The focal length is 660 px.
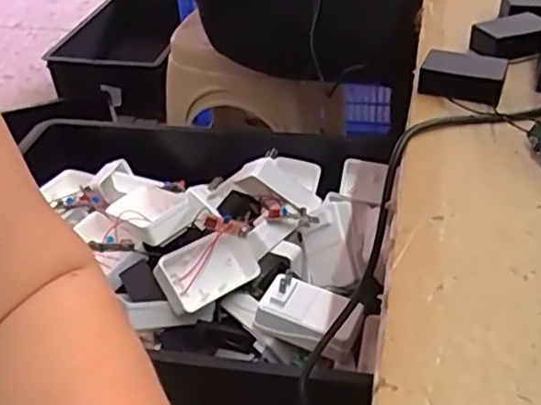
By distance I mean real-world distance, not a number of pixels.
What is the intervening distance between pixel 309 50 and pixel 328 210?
1.148ft

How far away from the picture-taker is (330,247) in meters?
0.653

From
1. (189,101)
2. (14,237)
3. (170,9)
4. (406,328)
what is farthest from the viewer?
(170,9)

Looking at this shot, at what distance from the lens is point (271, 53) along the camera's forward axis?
1.011 metres

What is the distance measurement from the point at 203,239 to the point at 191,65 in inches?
25.41

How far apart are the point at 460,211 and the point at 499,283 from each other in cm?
4.8

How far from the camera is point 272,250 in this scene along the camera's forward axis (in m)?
0.644

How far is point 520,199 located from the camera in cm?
31.8

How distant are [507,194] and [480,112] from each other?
0.077 metres

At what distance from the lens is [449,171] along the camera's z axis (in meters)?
0.344

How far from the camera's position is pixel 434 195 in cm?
32.5

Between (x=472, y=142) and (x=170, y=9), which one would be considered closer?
(x=472, y=142)

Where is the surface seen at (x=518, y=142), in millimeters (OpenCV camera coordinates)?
(135, -33, 357)

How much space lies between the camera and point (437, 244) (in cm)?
29.8

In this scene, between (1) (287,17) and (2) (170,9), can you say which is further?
(2) (170,9)

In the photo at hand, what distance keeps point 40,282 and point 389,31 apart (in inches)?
28.58

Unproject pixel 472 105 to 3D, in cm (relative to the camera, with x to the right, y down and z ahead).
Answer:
(12.0, -5.8, 39.1)

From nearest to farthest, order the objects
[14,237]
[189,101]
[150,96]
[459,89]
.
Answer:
[14,237] < [459,89] < [189,101] < [150,96]

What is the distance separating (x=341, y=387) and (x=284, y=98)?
29.10 inches

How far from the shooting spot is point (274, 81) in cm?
115.5

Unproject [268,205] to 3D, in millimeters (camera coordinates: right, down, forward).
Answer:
(-2, 3, 708)

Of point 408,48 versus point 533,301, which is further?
point 408,48

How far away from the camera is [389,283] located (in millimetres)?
282
